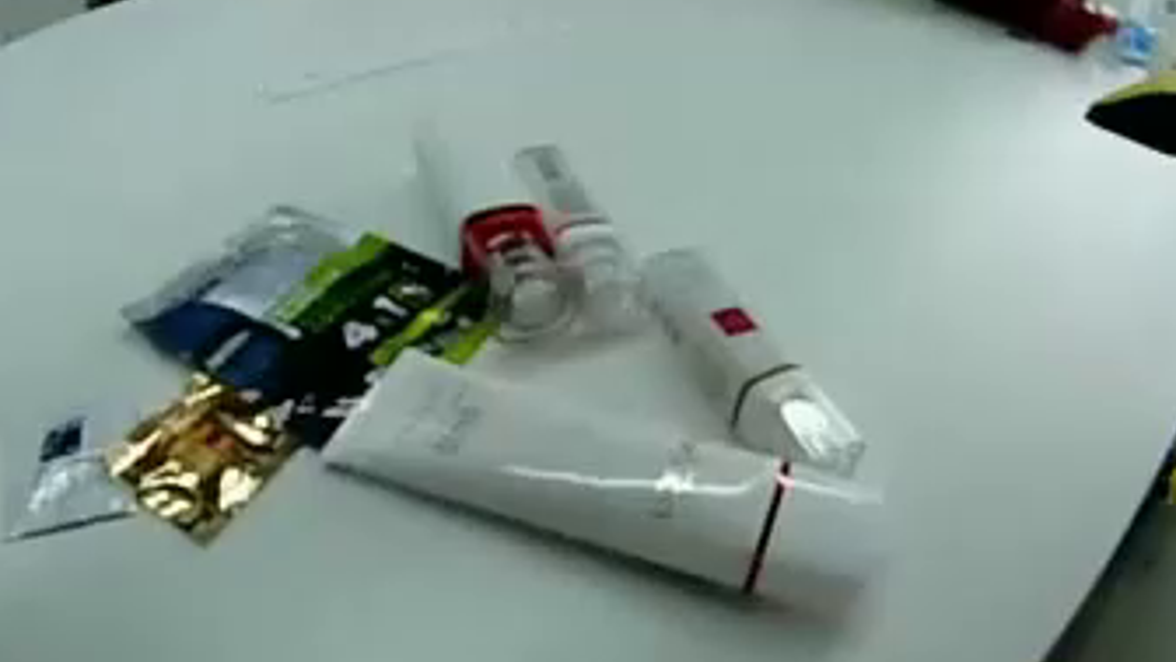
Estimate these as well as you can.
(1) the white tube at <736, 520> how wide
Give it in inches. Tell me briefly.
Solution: Something like 1.6 inches.
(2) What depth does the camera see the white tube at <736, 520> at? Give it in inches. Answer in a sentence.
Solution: The depth is 8.4 inches.
